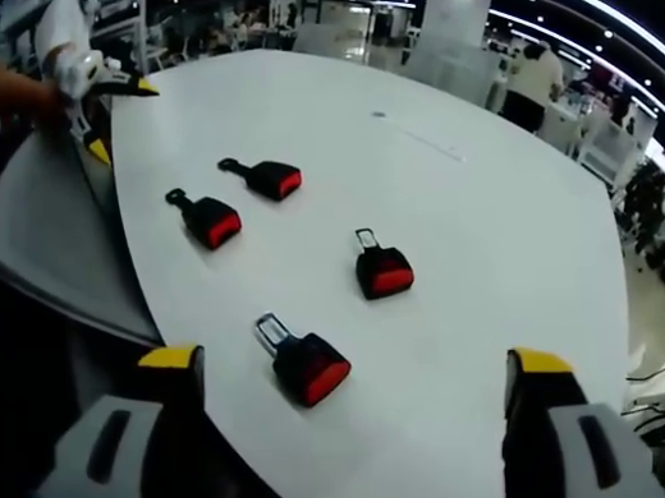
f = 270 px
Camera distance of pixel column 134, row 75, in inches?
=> 11.5 inches.
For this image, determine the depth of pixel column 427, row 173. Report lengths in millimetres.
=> 449 millimetres.
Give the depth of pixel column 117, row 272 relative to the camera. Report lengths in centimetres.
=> 25.4 centimetres.
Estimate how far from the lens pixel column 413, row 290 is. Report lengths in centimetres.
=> 28.2 centimetres.
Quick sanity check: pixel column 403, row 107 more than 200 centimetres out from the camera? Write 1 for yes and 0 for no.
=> 0
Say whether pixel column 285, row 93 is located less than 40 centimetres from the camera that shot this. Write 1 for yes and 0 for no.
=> 0
